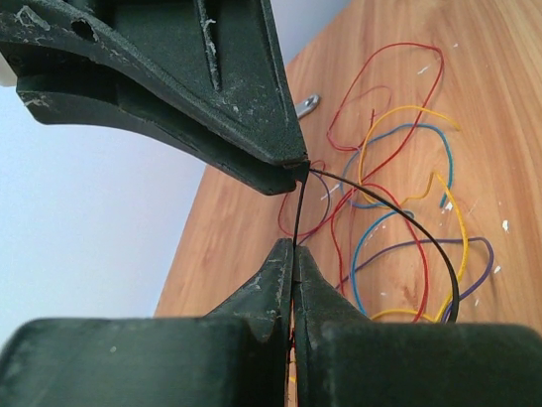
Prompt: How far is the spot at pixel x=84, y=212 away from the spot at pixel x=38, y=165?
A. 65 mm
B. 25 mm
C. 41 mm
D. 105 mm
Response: D. 105 mm

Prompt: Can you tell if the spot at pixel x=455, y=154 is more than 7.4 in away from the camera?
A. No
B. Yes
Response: B. Yes

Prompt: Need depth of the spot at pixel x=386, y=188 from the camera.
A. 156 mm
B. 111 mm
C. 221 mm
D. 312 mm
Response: D. 312 mm

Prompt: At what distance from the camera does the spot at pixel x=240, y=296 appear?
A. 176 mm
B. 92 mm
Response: B. 92 mm

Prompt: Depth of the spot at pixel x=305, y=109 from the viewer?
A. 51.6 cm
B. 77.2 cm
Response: A. 51.6 cm

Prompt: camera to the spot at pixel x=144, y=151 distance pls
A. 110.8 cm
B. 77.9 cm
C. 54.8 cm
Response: B. 77.9 cm

